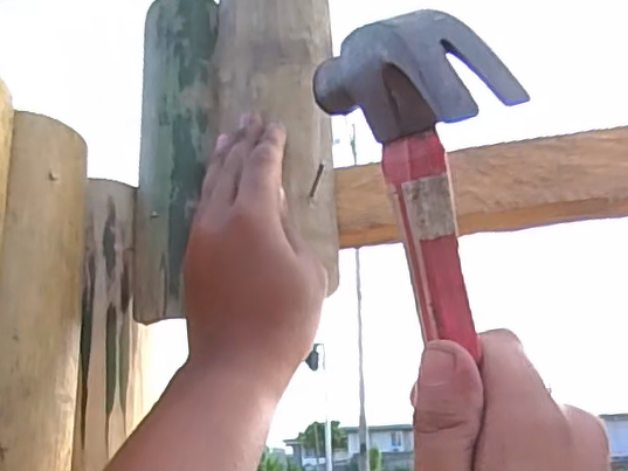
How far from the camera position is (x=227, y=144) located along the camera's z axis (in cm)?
39.6

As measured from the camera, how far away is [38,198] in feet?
1.096

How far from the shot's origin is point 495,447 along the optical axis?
0.728ft

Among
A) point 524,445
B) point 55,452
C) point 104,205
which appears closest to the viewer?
point 524,445

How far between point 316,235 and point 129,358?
0.134 meters

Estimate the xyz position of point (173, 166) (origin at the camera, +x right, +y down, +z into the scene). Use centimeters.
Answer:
(-8.7, -4.2, 41.2)

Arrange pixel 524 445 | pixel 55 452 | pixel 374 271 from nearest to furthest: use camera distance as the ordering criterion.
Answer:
1. pixel 524 445
2. pixel 55 452
3. pixel 374 271

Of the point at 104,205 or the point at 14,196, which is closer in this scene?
the point at 14,196

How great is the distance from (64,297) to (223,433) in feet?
0.411

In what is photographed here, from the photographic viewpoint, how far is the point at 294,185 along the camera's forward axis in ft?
1.280

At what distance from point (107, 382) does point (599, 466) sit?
10.18 inches

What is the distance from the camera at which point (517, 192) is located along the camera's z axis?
0.382 meters

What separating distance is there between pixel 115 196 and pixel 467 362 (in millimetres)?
260

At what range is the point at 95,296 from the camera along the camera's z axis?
387mm

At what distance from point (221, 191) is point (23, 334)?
127mm

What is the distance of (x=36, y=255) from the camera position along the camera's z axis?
1.064 ft

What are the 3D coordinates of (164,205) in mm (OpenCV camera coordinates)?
(-91, -18, 402)

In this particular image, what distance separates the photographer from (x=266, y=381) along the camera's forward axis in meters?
0.301

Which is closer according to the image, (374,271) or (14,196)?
(14,196)

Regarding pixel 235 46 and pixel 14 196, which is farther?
pixel 235 46

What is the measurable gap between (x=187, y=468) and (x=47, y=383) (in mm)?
109

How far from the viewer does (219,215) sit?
0.341m

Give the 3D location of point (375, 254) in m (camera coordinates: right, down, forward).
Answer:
(0.049, 0.017, 0.567)
